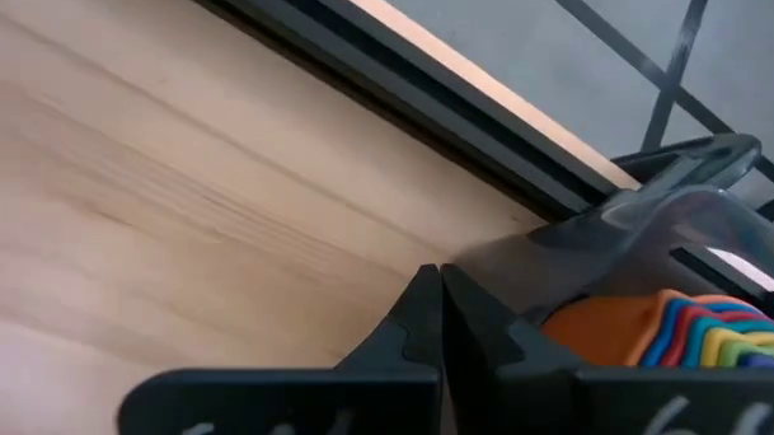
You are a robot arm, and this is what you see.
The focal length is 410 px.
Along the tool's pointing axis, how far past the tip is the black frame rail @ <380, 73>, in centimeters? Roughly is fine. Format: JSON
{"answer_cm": 5}
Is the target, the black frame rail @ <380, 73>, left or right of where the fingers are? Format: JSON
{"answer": "left"}
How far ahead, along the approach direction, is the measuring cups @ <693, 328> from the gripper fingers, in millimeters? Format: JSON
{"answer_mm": 13}
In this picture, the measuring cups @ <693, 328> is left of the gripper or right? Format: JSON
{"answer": "right"}
